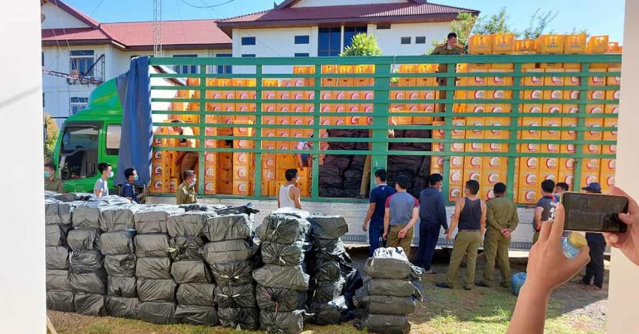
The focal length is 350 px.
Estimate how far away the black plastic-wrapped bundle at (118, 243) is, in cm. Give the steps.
Edge pixels: (99, 243), (133, 243)
Actual span ~ 37.7 cm
Span in the image = 133 - 99 = 34 px
Depth = focal length * actual span / span in the image = 350 * 37.7 / 34 = 388.1 cm
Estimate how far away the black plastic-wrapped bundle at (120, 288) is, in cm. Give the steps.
Edge pixels: (107, 286), (136, 286)
Actual span ~ 33.6 cm
Span in the image = 136 - 107 = 29 px
Depth = focal length * actual span / span in the image = 350 * 33.6 / 29 = 405.5 cm
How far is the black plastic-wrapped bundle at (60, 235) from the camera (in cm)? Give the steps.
Edge pixels: (45, 229), (71, 229)
Actual span ~ 30.8 cm
Span in the image = 71 - 45 = 26 px
Depth = focal length * actual span / span in the image = 350 * 30.8 / 26 = 414.6 cm
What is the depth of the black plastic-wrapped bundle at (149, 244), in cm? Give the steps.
Edge pixels: (134, 245), (169, 245)
Actual span ~ 39.1 cm
Span in the image = 169 - 134 = 35 px
Depth = focal length * actual span / span in the image = 350 * 39.1 / 35 = 391.0 cm
